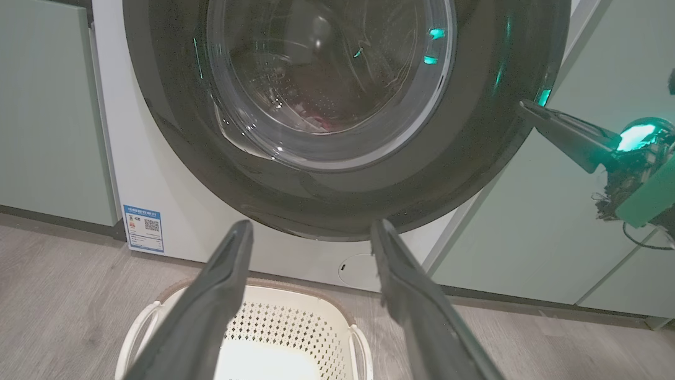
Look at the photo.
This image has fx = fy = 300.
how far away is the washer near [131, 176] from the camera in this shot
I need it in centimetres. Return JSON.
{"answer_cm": 50.0}
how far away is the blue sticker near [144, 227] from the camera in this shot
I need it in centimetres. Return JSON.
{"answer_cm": 56.6}
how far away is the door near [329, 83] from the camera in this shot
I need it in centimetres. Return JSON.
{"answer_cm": 45.7}
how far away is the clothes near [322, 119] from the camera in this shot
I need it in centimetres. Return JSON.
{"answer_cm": 48.5}
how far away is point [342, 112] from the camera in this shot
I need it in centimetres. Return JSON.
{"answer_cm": 47.7}
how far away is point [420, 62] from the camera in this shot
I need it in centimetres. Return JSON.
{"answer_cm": 42.3}
